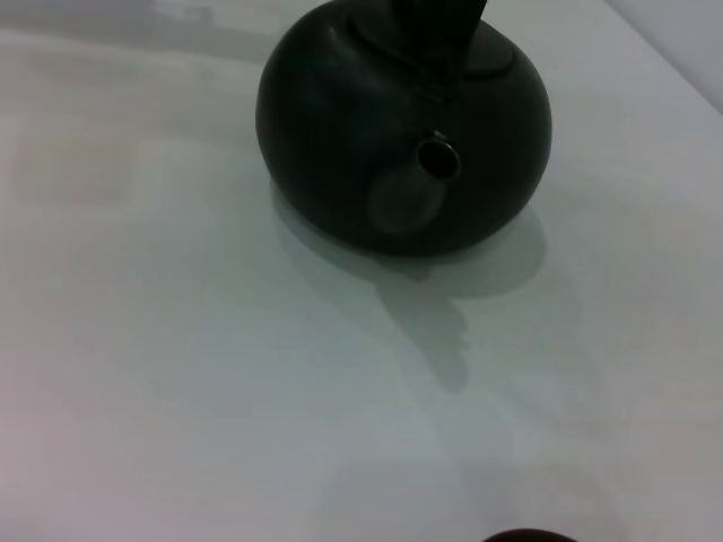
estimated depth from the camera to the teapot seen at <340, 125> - 0.256 metres
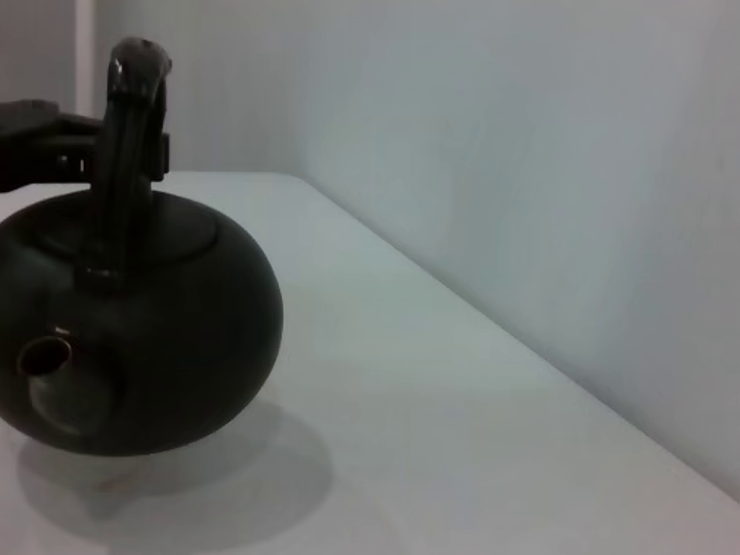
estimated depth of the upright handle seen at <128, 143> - 0.301 metres
